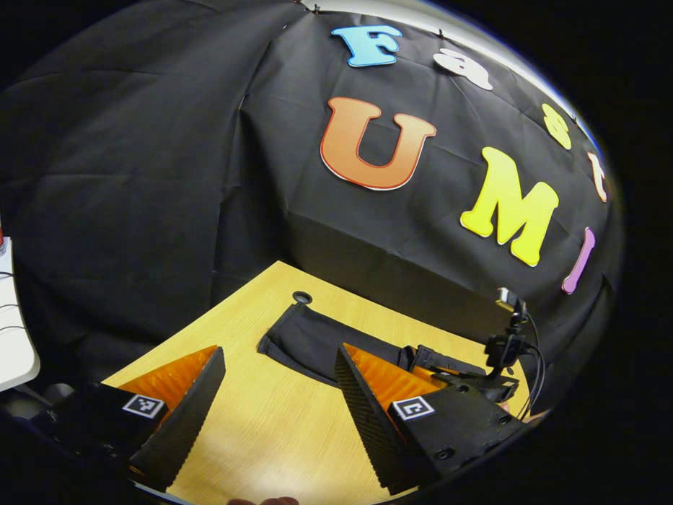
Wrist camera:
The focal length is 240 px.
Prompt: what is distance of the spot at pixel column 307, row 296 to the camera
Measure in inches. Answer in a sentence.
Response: The camera sees the spot at pixel column 307, row 296 at a depth of 22.9 in.

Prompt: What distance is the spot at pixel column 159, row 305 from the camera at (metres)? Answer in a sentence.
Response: Relative to the camera, the spot at pixel column 159, row 305 sits at a depth of 0.603 m.

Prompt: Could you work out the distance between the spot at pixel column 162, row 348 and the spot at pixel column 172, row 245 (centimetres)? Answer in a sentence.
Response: The segment joining the spot at pixel column 162, row 348 and the spot at pixel column 172, row 245 has a length of 44.0 cm.

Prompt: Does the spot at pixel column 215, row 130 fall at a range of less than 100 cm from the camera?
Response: yes

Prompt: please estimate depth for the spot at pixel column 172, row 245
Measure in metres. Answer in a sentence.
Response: Along the camera's viewing axis, the spot at pixel column 172, row 245 is 0.564 m out.

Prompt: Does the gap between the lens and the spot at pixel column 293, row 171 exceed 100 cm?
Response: no

